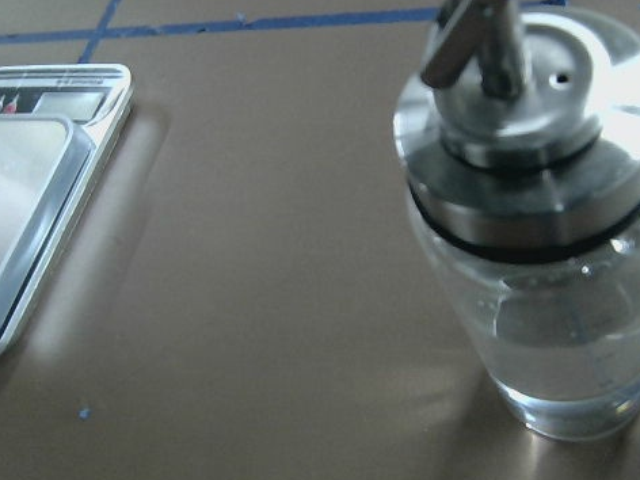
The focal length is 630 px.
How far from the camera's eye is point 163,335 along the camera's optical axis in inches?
13.04

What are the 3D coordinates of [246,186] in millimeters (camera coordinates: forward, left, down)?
(359, 42, -30)

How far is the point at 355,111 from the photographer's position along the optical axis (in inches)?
14.00

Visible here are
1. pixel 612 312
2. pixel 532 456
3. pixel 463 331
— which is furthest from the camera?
pixel 463 331

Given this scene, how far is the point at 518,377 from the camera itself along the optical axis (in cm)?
18.2

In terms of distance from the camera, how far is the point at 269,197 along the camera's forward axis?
1.146ft

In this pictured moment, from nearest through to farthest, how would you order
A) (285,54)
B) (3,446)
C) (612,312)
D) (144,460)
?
(612,312), (144,460), (3,446), (285,54)

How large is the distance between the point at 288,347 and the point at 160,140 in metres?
0.174

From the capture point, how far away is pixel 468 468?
0.813ft

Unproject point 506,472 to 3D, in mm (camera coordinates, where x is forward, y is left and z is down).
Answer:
(242, -73, 91)

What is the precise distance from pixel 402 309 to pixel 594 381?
12.2 centimetres

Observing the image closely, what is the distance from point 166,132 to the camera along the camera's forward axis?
1.325ft

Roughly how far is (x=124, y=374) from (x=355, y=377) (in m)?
0.126

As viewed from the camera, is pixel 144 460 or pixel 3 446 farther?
pixel 3 446

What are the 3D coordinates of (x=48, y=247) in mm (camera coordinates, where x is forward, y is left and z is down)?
(365, 154, 4)

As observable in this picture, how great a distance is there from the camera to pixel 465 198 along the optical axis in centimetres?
11.3

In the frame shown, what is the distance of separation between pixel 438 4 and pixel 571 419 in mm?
258

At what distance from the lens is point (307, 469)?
271mm

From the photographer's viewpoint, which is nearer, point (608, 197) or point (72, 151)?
point (608, 197)

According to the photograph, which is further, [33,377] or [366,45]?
[366,45]

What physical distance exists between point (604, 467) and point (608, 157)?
169 mm

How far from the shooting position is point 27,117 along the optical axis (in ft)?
1.309

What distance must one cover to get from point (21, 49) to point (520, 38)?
1.653 ft
